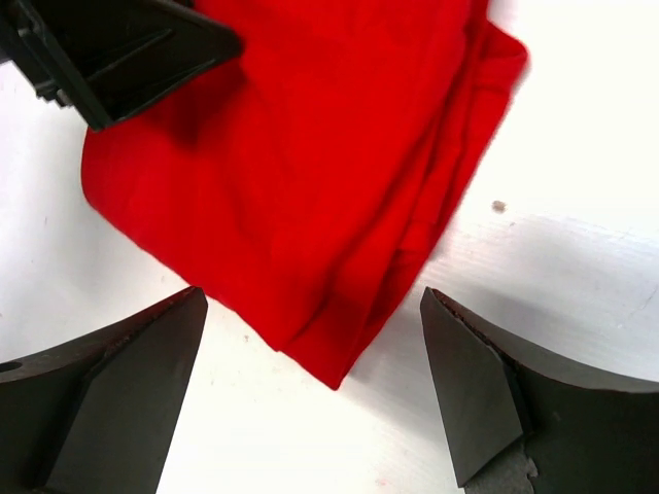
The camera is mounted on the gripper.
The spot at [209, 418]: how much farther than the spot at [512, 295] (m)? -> 0.110
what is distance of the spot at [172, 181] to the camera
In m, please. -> 0.258
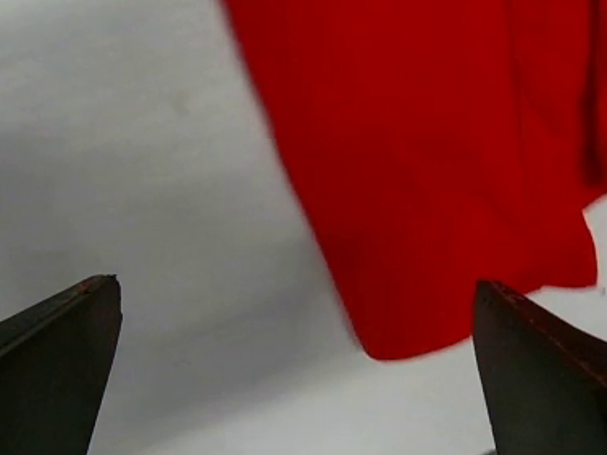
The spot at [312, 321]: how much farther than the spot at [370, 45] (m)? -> 0.043
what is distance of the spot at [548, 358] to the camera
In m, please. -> 0.099
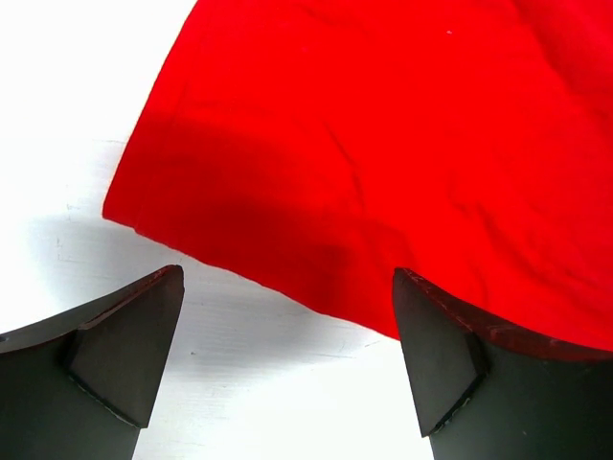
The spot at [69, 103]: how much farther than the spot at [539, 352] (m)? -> 0.090
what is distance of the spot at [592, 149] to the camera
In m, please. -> 0.207
